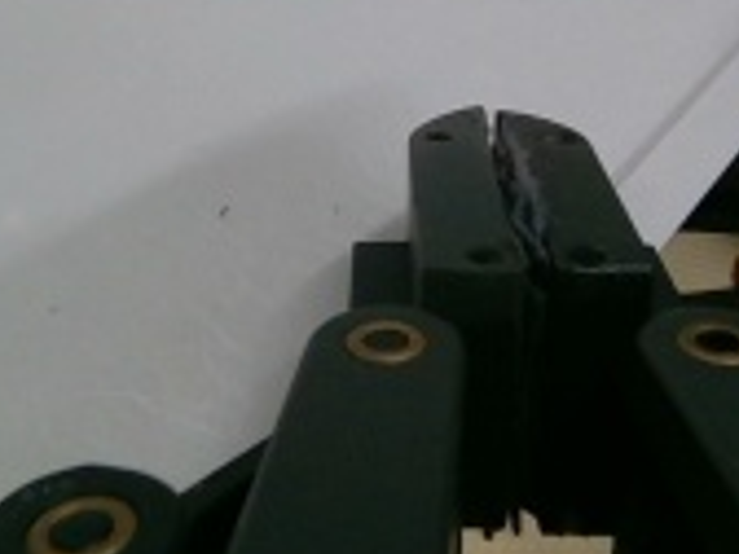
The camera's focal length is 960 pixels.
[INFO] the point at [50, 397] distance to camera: 3.7 inches
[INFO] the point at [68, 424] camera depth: 3.7 inches
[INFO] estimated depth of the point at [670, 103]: 5.2 inches
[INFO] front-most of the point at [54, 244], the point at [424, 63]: the point at [54, 244]
